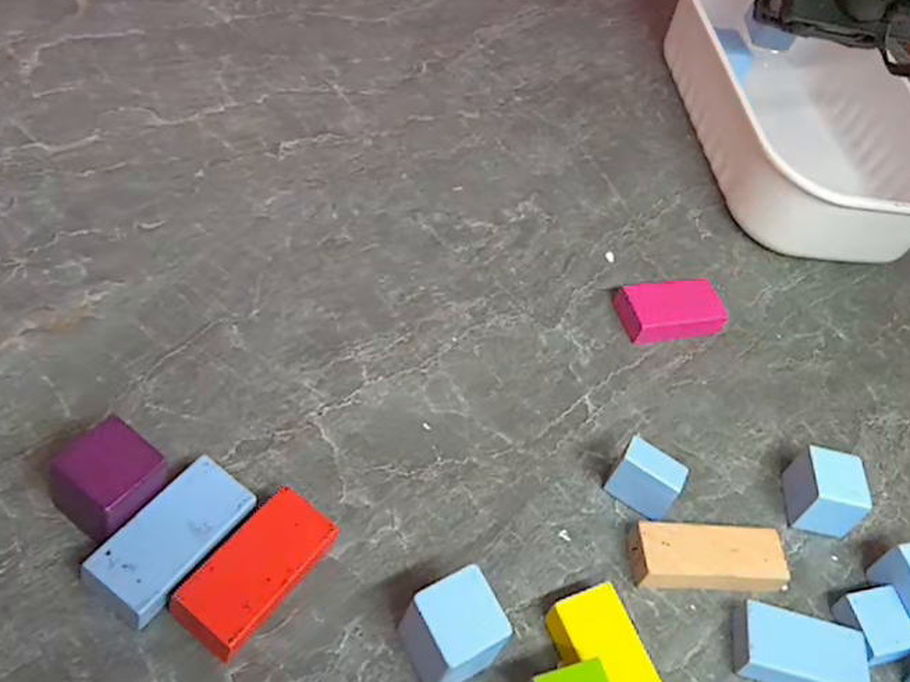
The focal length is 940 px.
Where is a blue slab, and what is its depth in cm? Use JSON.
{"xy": [796, 652], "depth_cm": 41.6}
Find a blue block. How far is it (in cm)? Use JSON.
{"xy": [194, 512], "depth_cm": 36.5}
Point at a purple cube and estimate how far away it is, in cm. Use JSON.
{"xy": [110, 472], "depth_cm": 35.0}
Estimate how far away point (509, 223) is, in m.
0.551
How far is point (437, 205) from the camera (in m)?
0.540
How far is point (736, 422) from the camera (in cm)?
51.3
